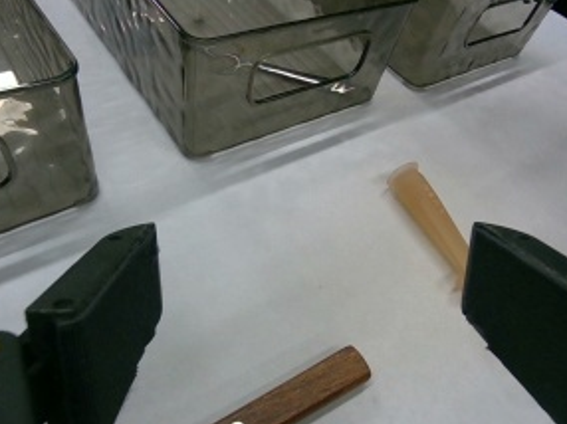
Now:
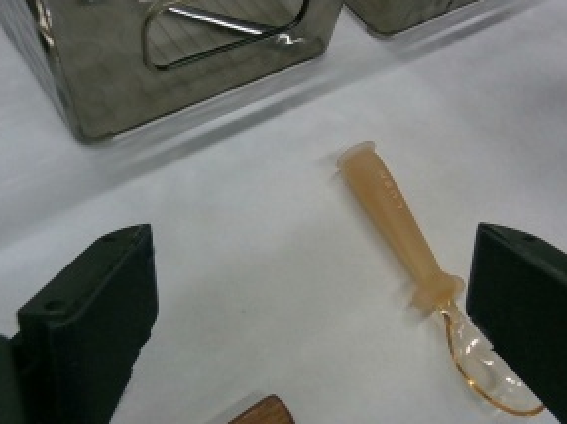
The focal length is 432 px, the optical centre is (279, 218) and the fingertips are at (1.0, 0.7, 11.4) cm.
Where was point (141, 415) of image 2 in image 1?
[244, 357]
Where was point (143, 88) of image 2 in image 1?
[241, 117]
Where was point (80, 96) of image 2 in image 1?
[199, 119]
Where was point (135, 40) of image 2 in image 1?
[245, 80]
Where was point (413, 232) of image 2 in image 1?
[454, 234]
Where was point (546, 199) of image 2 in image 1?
[562, 216]
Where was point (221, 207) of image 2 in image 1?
[298, 209]
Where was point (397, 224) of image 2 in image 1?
[440, 227]
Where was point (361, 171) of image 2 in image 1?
[408, 186]
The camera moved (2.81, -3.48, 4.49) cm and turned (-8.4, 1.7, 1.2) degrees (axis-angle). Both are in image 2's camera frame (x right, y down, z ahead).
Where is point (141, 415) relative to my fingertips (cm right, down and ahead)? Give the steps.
Same point in image 1: (244, 357)
Lens distortion: small
With the camera's turn undone = (244, 357) rotated by (8.4, -1.7, -1.2) degrees = (235, 291)
Parallax in y = 291 - 415 = -124 px
Pixels from centre = 291 - 218 = 73 px
Depth = (focal length * move down - pixels from centre * move ahead) / parallax = (432 * (-3.48) - 73 * 4.49) / (-124) = (-1503.36 - 327.77) / (-124) = -1831.13 / (-124) = 14.8 cm
Right of the camera = (x - centre x) * depth / focal length = (141 - 279) * 14.8 / 432 = -4.7 cm
Down from the camera = (y - centre y) * depth / focal length = (415 - 218) * 14.8 / 432 = 6.7 cm
From the fingertips = (right, down, depth) - fingertips = (-4.7, 6.7, 14.8) - (1.0, 0.7, 11.4) = (-5.7, 6.0, 3.4) cm
Would closing now pinch that exact spot? no
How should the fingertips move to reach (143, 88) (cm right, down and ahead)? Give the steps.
Same point in image 1: (241, 117)
Lens distortion: small
With the camera's turn undone = (241, 117) rotated by (8.4, -1.7, -1.2) degrees = (223, 48)
Parallax in x = 223 - 143 = 80 px
Pixels from centre = 223 - 279 = -56 px
Depth = (focal length * move right - pixels from centre * move ahead) / parallax = (432 * 2.81 - (-56) * 4.49) / 80 = (1213.92 - (-251.44)) / 80 = 1465.36 / 80 = 18.3 cm
Right of the camera = (x - centre x) * depth / focal length = (143 - 279) * 18.3 / 432 = -5.8 cm
Down from the camera = (y - centre y) * depth / focal length = (88 - 218) * 18.3 / 432 = -5.5 cm
From the fingertips = (right, down, depth) - fingertips = (-5.8, -5.5, 18.3) - (1.0, 0.7, 11.4) = (-6.8, -6.2, 6.9) cm
Would closing now pinch that exact spot? no
